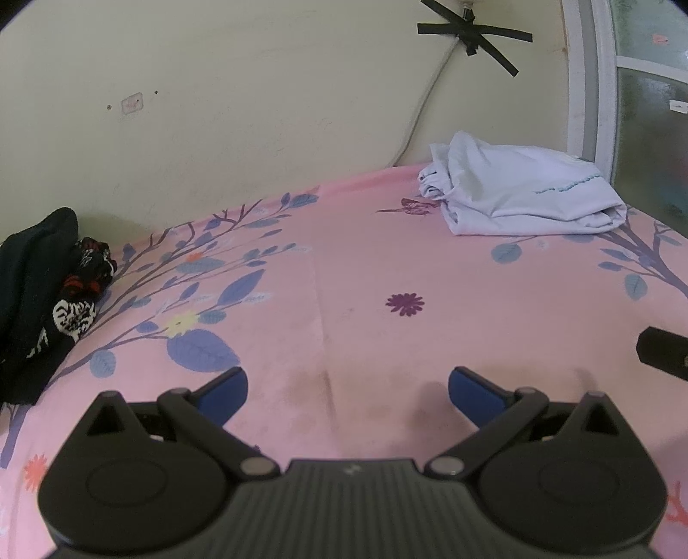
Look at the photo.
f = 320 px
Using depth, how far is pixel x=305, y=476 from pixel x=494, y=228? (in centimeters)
29.5 cm
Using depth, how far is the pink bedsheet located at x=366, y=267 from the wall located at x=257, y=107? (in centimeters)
29.7 cm
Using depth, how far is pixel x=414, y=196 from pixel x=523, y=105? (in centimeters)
31.4 cm
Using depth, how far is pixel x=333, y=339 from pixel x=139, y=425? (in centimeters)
14.4 cm
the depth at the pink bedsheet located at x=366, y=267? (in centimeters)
27.3 cm
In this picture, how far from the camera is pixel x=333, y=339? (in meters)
0.202 m
